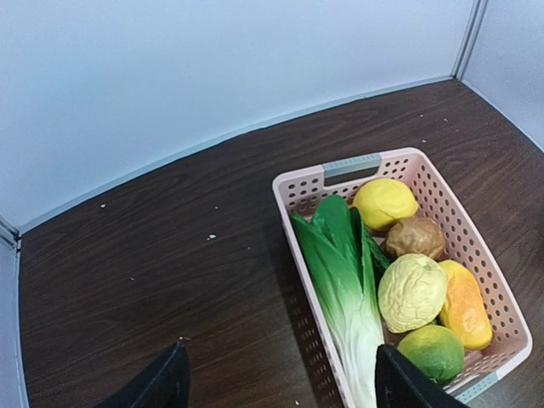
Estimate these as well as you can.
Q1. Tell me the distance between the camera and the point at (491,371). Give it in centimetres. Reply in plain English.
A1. Roughly 19.3 centimeters.

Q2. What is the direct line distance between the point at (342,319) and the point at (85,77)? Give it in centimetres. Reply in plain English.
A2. They're about 45.6 centimeters apart.

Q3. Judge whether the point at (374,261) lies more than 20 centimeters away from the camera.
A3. Yes

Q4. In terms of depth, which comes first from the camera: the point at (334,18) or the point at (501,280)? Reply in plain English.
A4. Looks like the point at (501,280).

